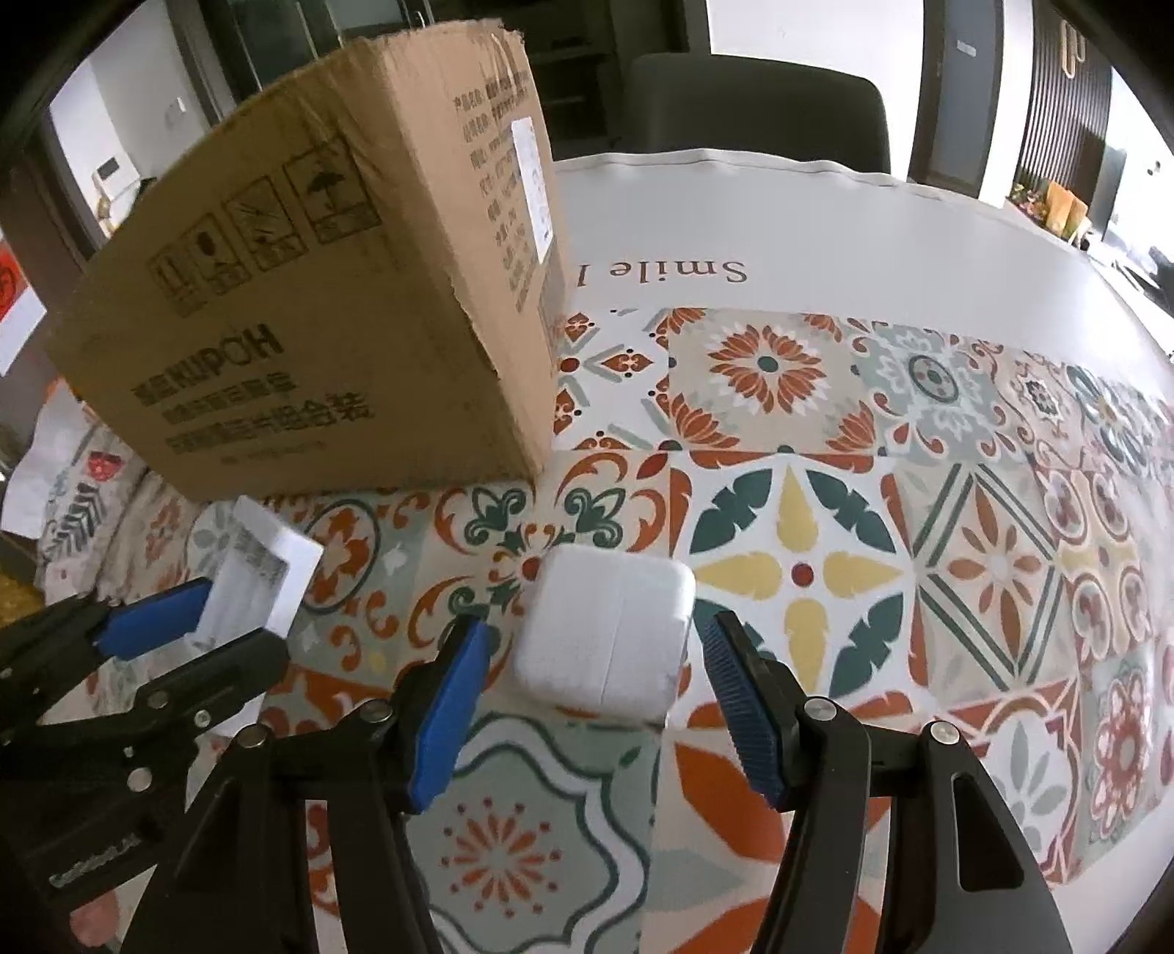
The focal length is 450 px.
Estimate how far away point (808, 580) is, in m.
0.14
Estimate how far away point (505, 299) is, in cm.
12.0
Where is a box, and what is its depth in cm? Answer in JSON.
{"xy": [332, 303], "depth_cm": 9.1}
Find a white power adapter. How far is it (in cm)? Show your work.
Pixel: (601, 643)
Edge pixels: (527, 613), (685, 647)
Size in the image = sqrt((685 - 527)**2 + (647 - 613)**2) = 162 px
Actual size ~ 4.0 cm
Depth = focal length * actual size / size in the image = 450 * 4.0 / 162 = 11.1 cm
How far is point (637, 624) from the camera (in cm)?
10.7
